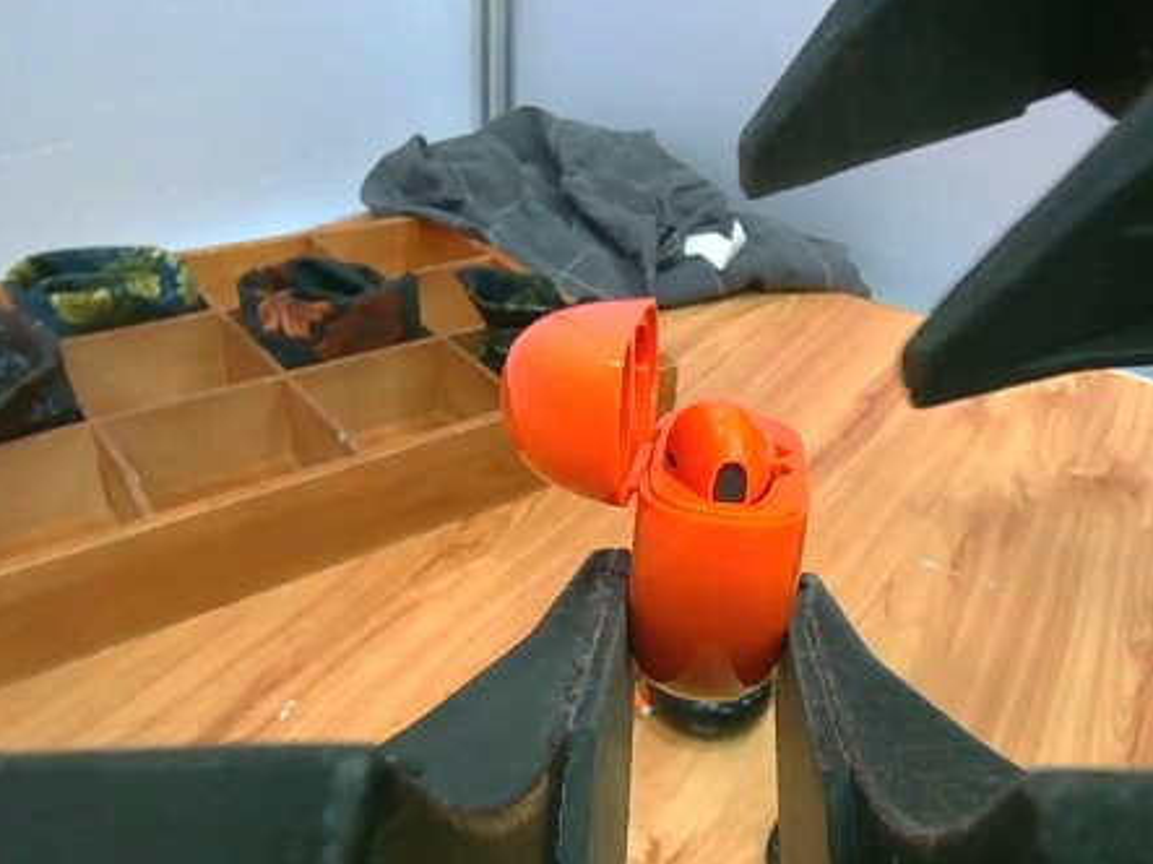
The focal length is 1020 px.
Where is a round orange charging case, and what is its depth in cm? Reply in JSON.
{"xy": [711, 474], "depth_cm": 11.5}
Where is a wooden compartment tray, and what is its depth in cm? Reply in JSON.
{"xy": [196, 516], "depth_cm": 38.6}
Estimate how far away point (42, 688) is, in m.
0.368
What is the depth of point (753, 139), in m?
0.190
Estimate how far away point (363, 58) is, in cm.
80.1
